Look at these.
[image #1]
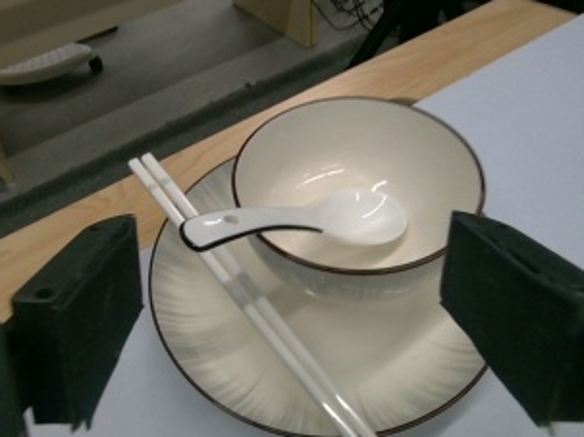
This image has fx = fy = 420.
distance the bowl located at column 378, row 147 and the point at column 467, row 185 Estimated: 53 millimeters.
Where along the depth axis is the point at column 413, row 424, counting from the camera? The point at column 413, row 424 sits about 168 millimeters away.
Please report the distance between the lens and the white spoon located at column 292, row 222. 186 millimeters from the camera.
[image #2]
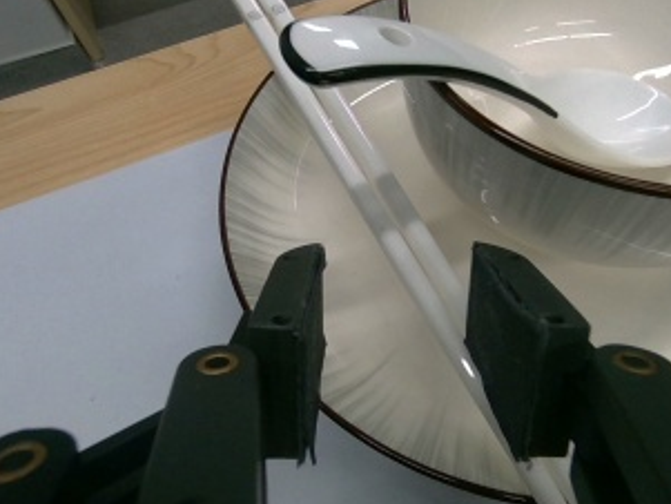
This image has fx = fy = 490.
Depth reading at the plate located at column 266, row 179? Depth: 155 millimeters.
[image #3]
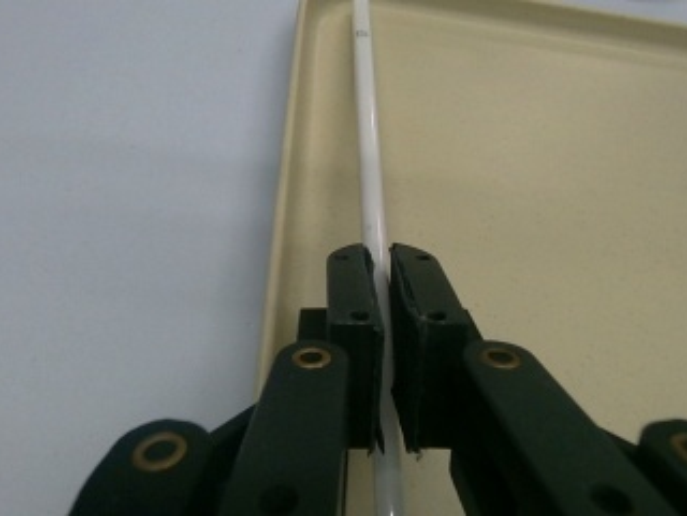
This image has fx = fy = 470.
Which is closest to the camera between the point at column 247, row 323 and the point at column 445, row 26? The point at column 247, row 323 is nearer.
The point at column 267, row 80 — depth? Close to 174 millimeters.
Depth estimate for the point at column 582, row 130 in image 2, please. The point at column 582, row 130 in image 2 sits about 140 millimeters away.
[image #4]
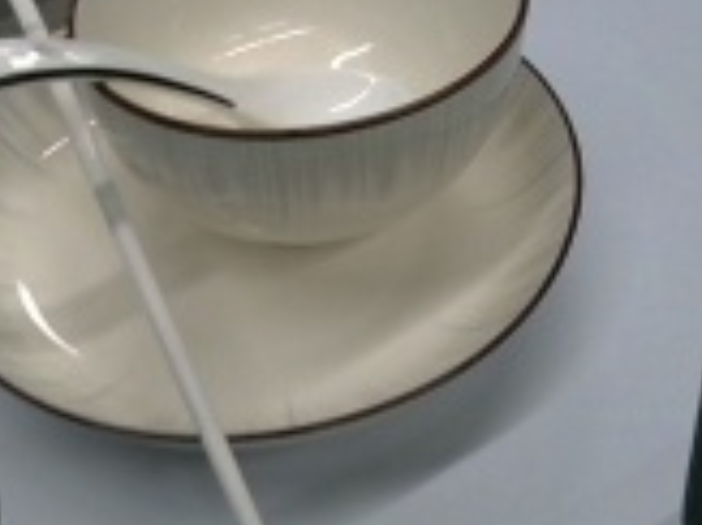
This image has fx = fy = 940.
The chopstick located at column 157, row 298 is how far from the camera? The camera is 215 millimeters from the chopstick located at column 157, row 298.
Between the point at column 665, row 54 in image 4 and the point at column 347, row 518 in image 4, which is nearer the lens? Pretty sure it's the point at column 347, row 518 in image 4.
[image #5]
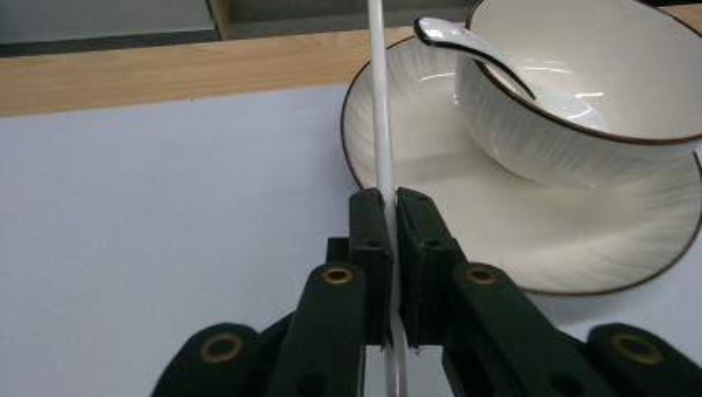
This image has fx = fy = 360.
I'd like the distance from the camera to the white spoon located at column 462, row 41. About 136 millimeters from the camera.
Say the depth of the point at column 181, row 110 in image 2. It's 236 millimeters away.
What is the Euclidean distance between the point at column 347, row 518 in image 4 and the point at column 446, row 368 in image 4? About 42 millimeters, straight-line.
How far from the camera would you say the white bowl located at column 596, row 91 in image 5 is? Roughly 195 millimeters.
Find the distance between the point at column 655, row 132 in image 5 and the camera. Somewhere near 173 millimeters.
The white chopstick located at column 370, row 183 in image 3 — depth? I'd say 137 millimeters.
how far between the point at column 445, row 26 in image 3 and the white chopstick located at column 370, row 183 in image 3 I'd say 116 millimeters.
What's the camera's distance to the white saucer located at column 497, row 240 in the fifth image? Approximately 176 millimeters.
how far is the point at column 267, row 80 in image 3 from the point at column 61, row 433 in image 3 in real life Best guess: 133 millimeters.
